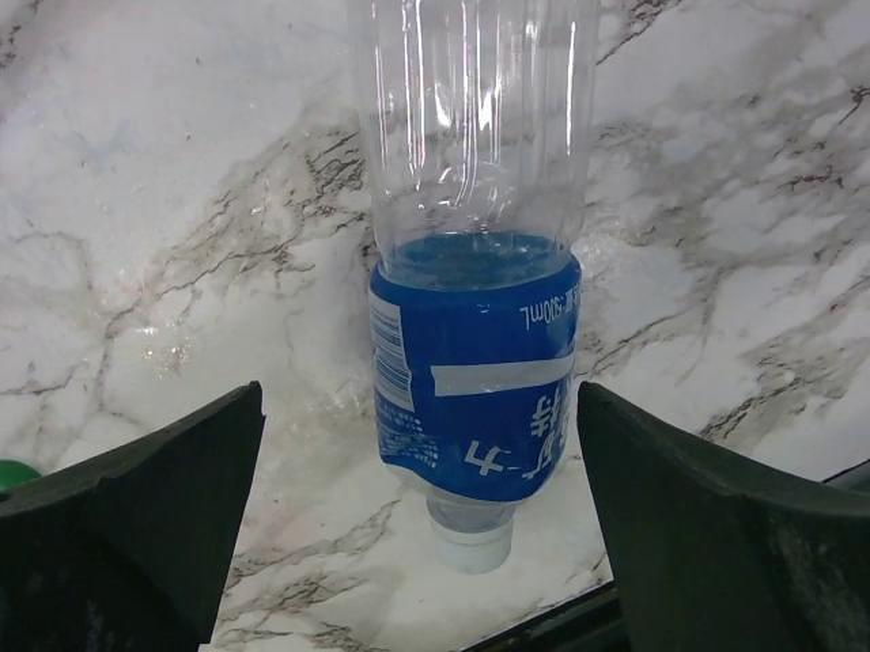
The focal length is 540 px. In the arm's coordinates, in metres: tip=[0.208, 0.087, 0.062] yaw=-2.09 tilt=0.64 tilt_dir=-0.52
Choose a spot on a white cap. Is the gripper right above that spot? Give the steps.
White cap: at (476, 553)
Going straight down, the gripper lands at: (418, 399)
Gap right in the picture ≈ 0.018 m
Gap up in the picture ≈ -0.069 m
Picture right, in the arm's axes = (cos(yaw), sin(yaw)) = (cos(-2.09), sin(-2.09)) = (-0.496, -0.868)
Picture up, in the arm's axes = (-sin(yaw), cos(yaw)) = (0.868, -0.496)
Move = gap right × picture right + gap up × picture up = 0.018 × (-0.496, -0.868) + (-0.069) × (0.868, -0.496) = (-0.069, 0.019) m
Target = tip + move = (0.208, 0.087) + (-0.069, 0.019) = (0.139, 0.106) m
Distance to move = √((-0.069)² + 0.019²) = 0.072 m
Lined up (within 0.02 m)? 0.072 ≥ 0.02, so no
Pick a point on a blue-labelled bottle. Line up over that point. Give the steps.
Blue-labelled bottle: at (476, 87)
Going straight down, the gripper lands at: (418, 399)
Gap right in the picture ≈ 0.020 m
Gap up in the picture ≈ 0.091 m
Picture right, in the arm's axes = (cos(yaw), sin(yaw)) = (cos(-2.09), sin(-2.09)) = (-0.496, -0.868)
Picture up, in the arm's axes = (-sin(yaw), cos(yaw)) = (0.868, -0.496)
Move = gap right × picture right + gap up × picture up = 0.020 × (-0.496, -0.868) + 0.091 × (0.868, -0.496) = (0.069, -0.062) m
Target = tip + move = (0.208, 0.087) + (0.069, -0.062) = (0.277, 0.025) m
Distance to move = √(0.069² + (-0.062)²) = 0.093 m
Lined up already (within 0.02 m)? 0.093 ≥ 0.02, so no
